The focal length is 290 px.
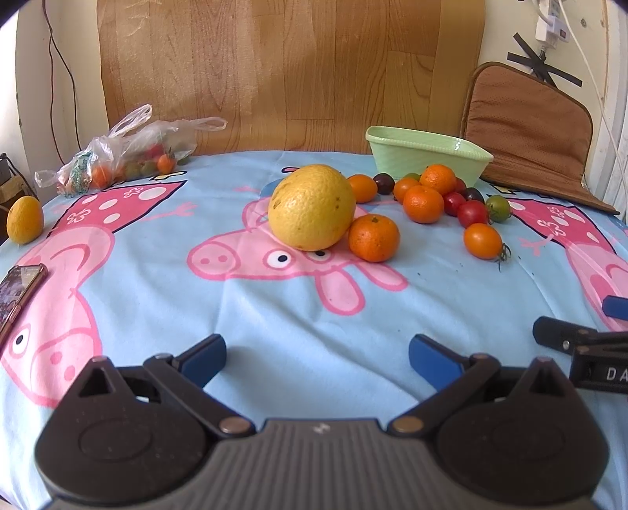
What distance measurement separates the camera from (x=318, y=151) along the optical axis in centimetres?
48.1

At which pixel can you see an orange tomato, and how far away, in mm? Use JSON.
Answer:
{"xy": [483, 241], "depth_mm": 203}

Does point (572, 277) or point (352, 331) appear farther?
point (572, 277)

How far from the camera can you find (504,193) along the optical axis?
13.71 inches

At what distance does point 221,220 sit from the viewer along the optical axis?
0.828 feet

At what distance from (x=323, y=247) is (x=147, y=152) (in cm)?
35.0

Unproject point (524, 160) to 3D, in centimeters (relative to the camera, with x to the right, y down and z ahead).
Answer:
(41.6, -22.5, 46.4)

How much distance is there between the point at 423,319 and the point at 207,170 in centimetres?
35.0

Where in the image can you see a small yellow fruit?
(24, 220)

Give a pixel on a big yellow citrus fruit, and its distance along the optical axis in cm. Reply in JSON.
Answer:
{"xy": [312, 208], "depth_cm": 18.2}

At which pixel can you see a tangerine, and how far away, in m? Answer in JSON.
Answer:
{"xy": [374, 237], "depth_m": 0.193}

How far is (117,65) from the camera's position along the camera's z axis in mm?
371

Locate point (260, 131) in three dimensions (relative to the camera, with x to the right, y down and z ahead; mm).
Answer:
(-113, -254, 487)

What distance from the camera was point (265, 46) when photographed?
38.3cm

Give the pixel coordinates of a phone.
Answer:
[18, 290]

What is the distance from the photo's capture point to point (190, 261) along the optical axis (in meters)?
0.203

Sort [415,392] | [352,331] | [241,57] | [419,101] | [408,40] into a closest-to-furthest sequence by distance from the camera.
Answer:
[415,392] → [352,331] → [408,40] → [241,57] → [419,101]

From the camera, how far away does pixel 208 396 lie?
0.070 meters

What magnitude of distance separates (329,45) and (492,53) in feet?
1.012

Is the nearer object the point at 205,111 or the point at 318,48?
the point at 318,48

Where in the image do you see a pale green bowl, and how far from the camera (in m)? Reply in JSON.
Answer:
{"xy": [428, 157], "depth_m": 0.313}

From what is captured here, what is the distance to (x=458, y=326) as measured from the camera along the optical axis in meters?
0.159

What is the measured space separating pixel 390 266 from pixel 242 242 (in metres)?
0.114
